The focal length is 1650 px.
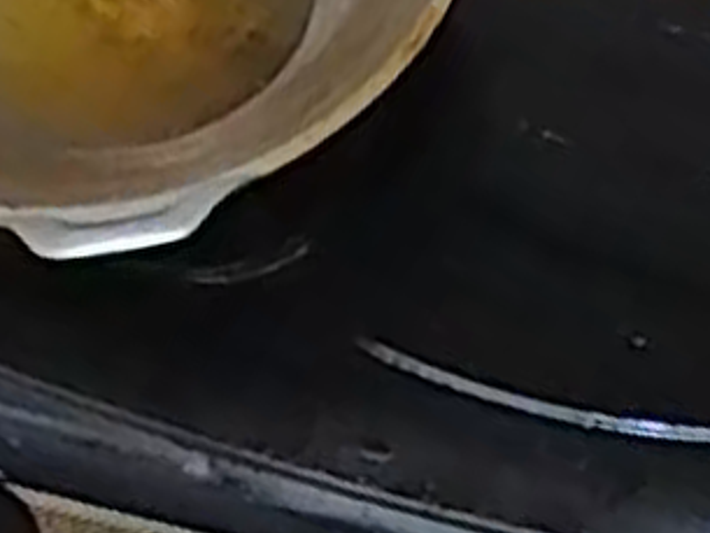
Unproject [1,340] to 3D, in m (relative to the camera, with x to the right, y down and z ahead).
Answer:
(-0.136, 0.030, 0.681)

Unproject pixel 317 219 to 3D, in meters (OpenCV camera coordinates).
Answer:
(-0.014, -0.019, 0.683)

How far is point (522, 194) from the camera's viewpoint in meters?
0.70

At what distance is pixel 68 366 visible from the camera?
67.7 cm

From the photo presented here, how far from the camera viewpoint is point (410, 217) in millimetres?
694

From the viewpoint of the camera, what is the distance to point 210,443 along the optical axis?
665 mm

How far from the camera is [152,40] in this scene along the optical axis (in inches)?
28.39

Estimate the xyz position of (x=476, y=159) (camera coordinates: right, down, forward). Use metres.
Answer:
(0.051, -0.045, 0.698)

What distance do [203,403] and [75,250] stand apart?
5.31 inches

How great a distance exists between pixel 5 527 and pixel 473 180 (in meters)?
0.23

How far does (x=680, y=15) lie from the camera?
70.3 cm

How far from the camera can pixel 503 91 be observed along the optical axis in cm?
69.9

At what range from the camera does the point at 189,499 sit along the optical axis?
66.6 cm

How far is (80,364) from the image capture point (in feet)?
2.22
